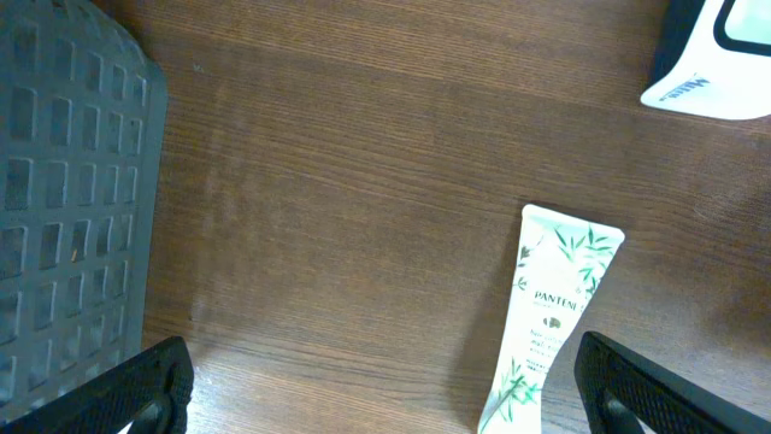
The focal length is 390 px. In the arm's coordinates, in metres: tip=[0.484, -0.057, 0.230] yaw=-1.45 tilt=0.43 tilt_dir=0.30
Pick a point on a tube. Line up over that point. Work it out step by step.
Tube: at (569, 246)
Going straight down, the gripper lands at: (408, 249)
Gap right in the picture ~ 0.123 m
Gap up in the picture ~ 0.007 m
Picture right, in the arm's axes = (cos(yaw), sin(yaw)) = (cos(-1.45), sin(-1.45)) = (0.121, -0.993)
Picture up, in the arm's axes = (-sin(yaw), cos(yaw)) = (0.993, 0.121)
Move = gap right * picture right + gap up * picture up = 0.123 * (0.121, -0.993) + 0.007 * (0.993, 0.121) = (0.022, -0.121) m
New position = tip + move = (0.484, -0.057) + (0.022, -0.121) = (0.506, -0.178) m
Distance to move = sqrt(0.022**2 + (-0.121)**2) = 0.123 m
Lined up to begin with (within 0.02 m)? 0.123 >= 0.02, so no
